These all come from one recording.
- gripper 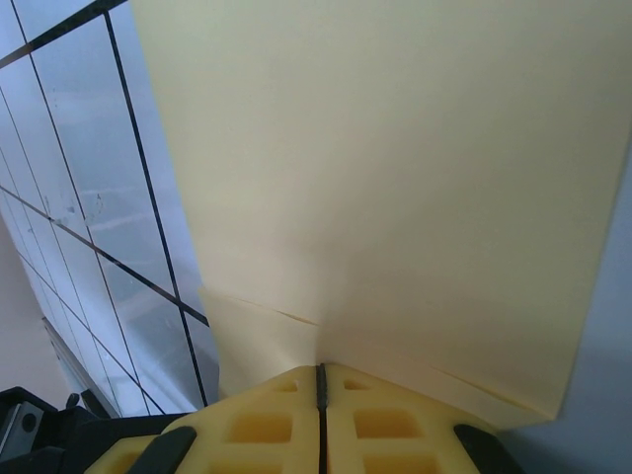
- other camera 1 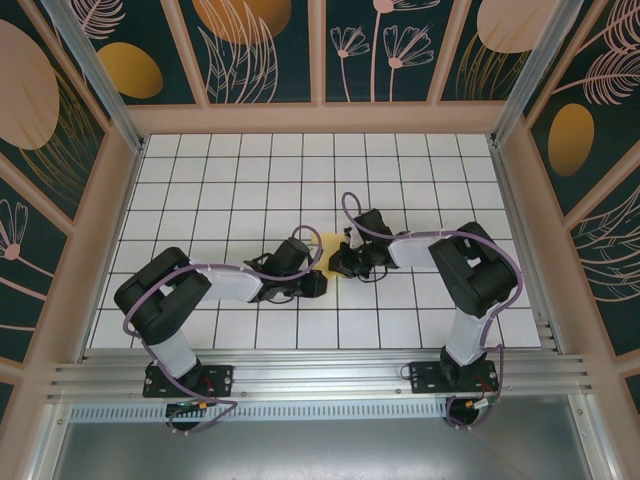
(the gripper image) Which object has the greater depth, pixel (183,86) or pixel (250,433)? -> Pixel (183,86) lies farther out.
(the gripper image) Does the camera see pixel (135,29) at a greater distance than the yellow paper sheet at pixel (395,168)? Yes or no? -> Yes.
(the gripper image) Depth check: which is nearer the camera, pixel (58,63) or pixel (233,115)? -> It looks like pixel (233,115) is nearer.
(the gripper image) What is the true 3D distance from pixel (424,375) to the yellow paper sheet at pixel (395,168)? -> I'd say 1.5 inches.
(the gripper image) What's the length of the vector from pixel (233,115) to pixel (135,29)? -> It comes to 1.8 inches.
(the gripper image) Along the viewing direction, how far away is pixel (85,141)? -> 6.5 inches from the camera.
